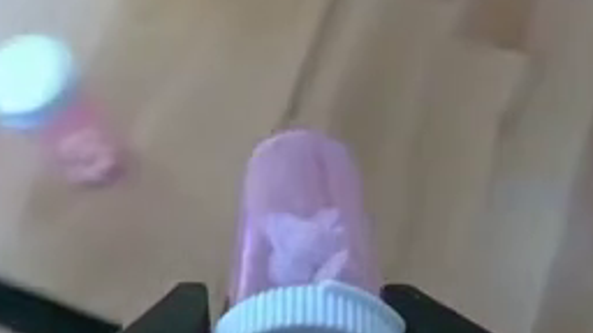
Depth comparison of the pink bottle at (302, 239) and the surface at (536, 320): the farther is the surface at (536, 320).
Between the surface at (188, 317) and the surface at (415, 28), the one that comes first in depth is the surface at (188, 317).
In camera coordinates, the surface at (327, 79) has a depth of 437 mm.
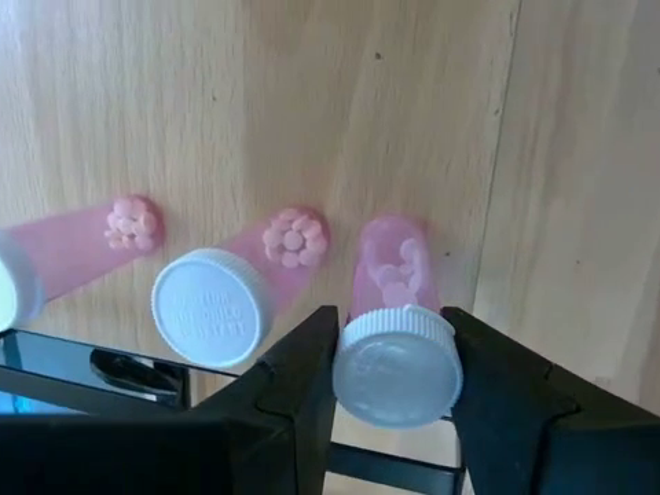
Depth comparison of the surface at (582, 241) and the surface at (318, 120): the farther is the surface at (582, 241).
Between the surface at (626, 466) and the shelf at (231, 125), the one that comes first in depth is the surface at (626, 466).
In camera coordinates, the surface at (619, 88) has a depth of 235 mm.
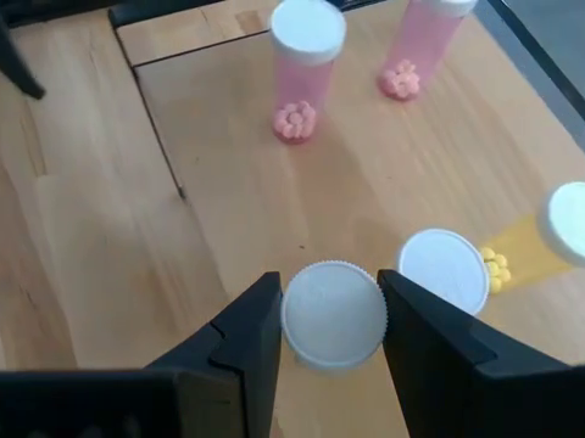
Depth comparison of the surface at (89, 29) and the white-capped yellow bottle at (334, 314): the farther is the surface at (89, 29).
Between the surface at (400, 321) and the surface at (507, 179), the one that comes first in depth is the surface at (400, 321).
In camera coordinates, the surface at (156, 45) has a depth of 388 mm.
